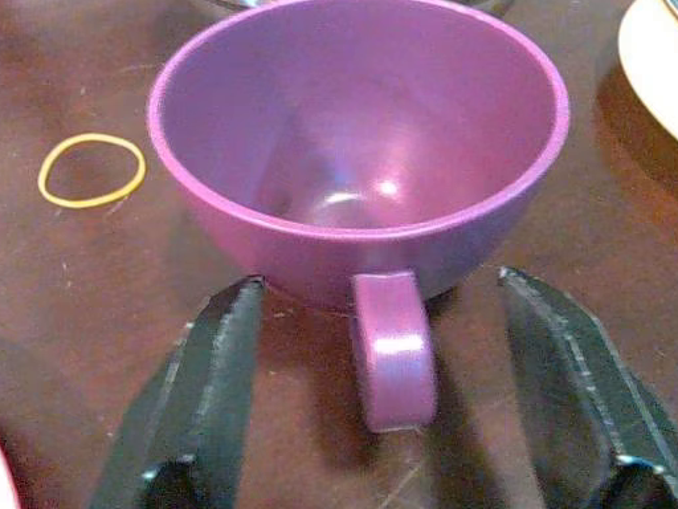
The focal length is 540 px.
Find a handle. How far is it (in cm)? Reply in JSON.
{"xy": [391, 349], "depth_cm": 9.9}
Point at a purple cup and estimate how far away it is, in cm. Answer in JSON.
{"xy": [359, 157], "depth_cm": 19.5}
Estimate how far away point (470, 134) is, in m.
0.173
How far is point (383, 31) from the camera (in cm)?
17.6
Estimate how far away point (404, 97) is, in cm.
18.6
